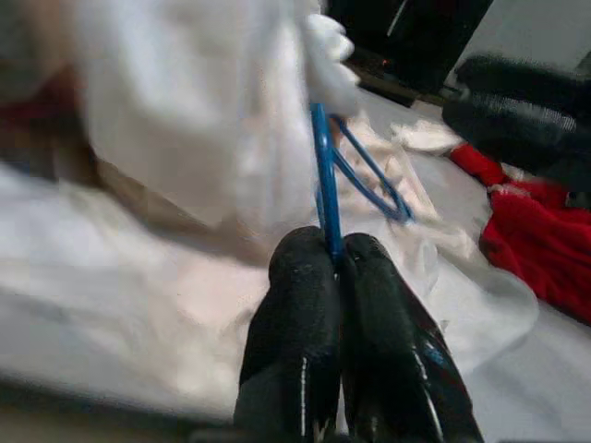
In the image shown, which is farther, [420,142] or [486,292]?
[420,142]

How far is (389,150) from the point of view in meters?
0.357

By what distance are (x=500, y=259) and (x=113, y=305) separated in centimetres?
28.0

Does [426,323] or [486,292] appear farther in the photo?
[486,292]

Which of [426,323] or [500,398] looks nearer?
[426,323]

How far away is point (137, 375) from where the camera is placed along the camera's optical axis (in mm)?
120

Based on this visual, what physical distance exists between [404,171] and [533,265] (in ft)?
0.449

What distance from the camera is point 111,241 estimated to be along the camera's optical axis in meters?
0.150

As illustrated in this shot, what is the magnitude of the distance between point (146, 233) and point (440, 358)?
0.444 feet

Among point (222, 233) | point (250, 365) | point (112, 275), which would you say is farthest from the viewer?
point (222, 233)

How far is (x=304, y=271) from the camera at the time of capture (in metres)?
0.073

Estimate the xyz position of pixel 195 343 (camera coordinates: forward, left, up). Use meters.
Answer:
(0.133, 0.037, -0.043)

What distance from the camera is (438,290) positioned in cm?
23.2

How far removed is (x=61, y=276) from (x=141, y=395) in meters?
0.052

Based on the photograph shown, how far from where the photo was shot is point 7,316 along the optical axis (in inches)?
4.77

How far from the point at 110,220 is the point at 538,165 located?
187 mm

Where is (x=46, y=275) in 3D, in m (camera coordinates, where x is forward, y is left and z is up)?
(0.130, 0.089, -0.019)

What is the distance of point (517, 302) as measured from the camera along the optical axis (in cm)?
26.1

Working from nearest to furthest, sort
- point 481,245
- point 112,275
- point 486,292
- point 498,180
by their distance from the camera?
point 112,275, point 486,292, point 481,245, point 498,180

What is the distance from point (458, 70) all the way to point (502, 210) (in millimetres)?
191

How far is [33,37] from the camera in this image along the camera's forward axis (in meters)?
0.145

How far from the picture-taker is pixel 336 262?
0.266ft

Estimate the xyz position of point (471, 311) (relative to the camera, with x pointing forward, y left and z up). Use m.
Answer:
(0.230, -0.107, -0.055)
